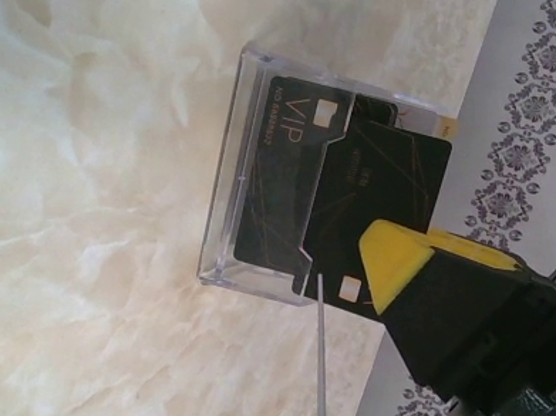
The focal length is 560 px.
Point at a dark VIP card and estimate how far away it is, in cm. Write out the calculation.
Location: (381, 173)
Endpoints: (343, 308), (394, 129)
Size in the image = √((394 − 343)² + (308 − 129)²) = 186 px
Physical size ≈ 8.1 cm
Distance = focal length × physical size / size in the image = 560 × 8.1 / 186 = 24.4 cm
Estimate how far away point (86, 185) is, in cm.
18.0
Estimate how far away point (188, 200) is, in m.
0.231
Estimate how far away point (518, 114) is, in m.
0.664
